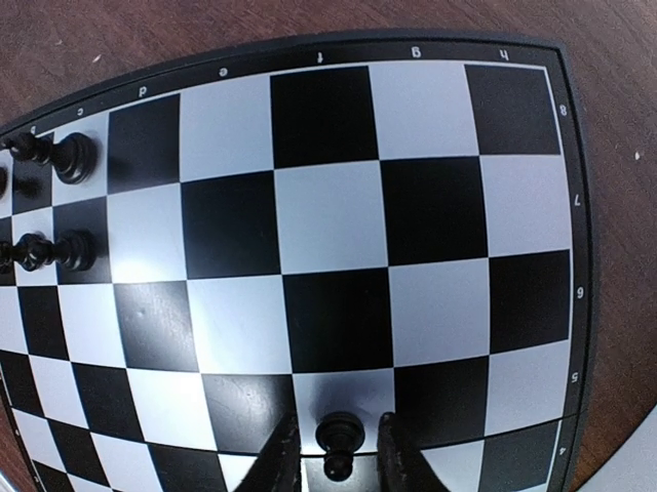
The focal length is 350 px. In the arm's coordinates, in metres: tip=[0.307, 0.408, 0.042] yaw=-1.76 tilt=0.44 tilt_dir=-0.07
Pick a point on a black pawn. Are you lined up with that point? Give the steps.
Black pawn: pixel (341, 433)
Going straight down, the gripper lands at: (339, 424)
Error right in the image ≈ 0.001 m
Error up in the image ≈ -0.003 m
Image right, in the arm's axes = (cos(yaw), sin(yaw)) = (cos(-1.76), sin(-1.76)) = (-0.188, -0.982)
Image up, in the arm's axes = (-sin(yaw), cos(yaw)) = (0.982, -0.188)
Move = error right · image right + error up · image up = 0.001 · (-0.188, -0.982) + (-0.003) · (0.982, -0.188) = (-0.003, 0.000) m
Target = tip + move = (0.307, 0.408) + (-0.003, 0.000) = (0.304, 0.408) m
Distance to move = √((-0.003)² + 0.000²) = 0.003 m
Lined up (within 0.02 m)? 0.003 < 0.02, so yes
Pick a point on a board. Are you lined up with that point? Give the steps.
Board: pixel (336, 220)
Going straight down, the gripper lands at: (339, 424)
Error right in the image ≈ 0.001 m
Error up in the image ≈ 0.061 m
Image right, in the arm's axes = (cos(yaw), sin(yaw)) = (cos(-1.76), sin(-1.76)) = (-0.188, -0.982)
Image up, in the arm's axes = (-sin(yaw), cos(yaw)) = (0.982, -0.188)
Move = error right · image right + error up · image up = 0.001 · (-0.188, -0.982) + 0.061 · (0.982, -0.188) = (0.060, -0.012) m
Target = tip + move = (0.307, 0.408) + (0.060, -0.012) = (0.367, 0.396) m
Distance to move = √(0.060² + (-0.012)²) = 0.061 m
Lined up (within 0.02 m)? 0.061 ≥ 0.02, so no
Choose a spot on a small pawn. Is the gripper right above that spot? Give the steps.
Small pawn: pixel (74, 156)
Going straight down, the gripper lands at: (339, 424)
Error right in the image ≈ -0.091 m
Error up in the image ≈ 0.087 m
Image right, in the arm's axes = (cos(yaw), sin(yaw)) = (cos(-1.76), sin(-1.76)) = (-0.188, -0.982)
Image up, in the arm's axes = (-sin(yaw), cos(yaw)) = (0.982, -0.188)
Move = error right · image right + error up · image up = -0.091 · (-0.188, -0.982) + 0.087 · (0.982, -0.188) = (0.103, 0.073) m
Target = tip + move = (0.307, 0.408) + (0.103, 0.073) = (0.410, 0.481) m
Distance to move = √(0.103² + 0.073²) = 0.126 m
Lined up (within 0.02 m)? 0.126 ≥ 0.02, so no
